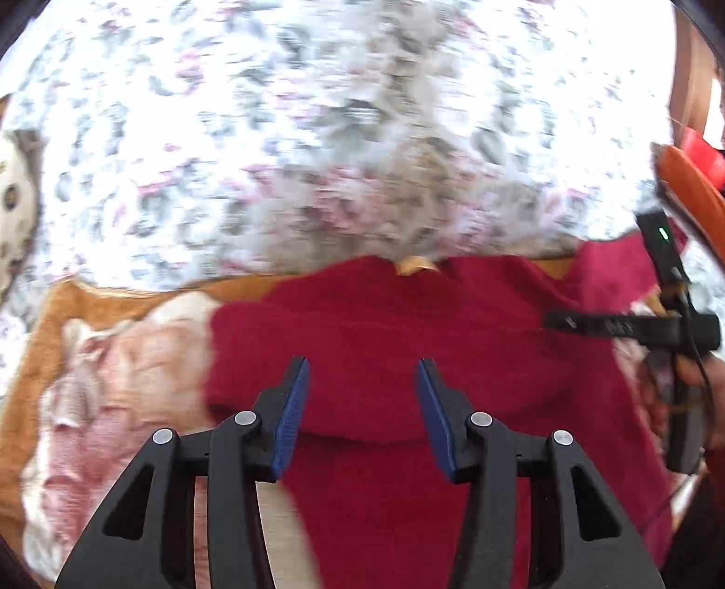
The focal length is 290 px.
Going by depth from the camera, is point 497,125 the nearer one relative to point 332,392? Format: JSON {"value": false}
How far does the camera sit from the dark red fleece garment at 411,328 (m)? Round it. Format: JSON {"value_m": 0.28}
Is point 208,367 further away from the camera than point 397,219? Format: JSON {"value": false}
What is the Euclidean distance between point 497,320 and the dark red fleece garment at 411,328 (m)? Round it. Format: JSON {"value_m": 0.10}
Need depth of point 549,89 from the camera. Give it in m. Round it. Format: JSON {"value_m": 0.28}
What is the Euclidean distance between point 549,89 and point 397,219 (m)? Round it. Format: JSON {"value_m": 0.33}
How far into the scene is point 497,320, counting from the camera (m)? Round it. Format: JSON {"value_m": 0.29}
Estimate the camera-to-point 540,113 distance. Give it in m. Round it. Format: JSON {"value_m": 0.30}
